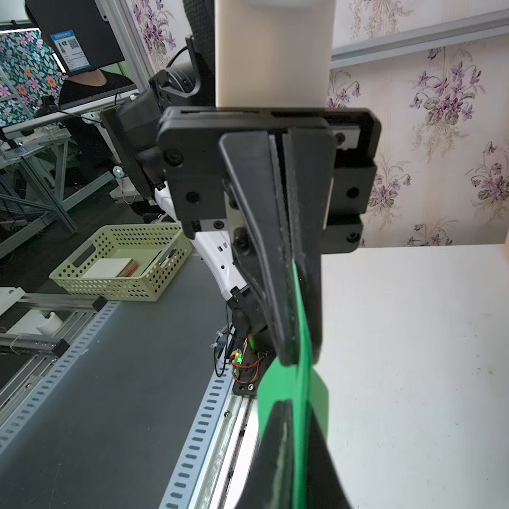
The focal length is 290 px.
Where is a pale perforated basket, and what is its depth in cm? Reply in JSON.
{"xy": [140, 282], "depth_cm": 66.4}
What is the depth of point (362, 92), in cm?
55.7
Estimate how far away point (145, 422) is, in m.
0.471
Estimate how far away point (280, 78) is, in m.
0.125
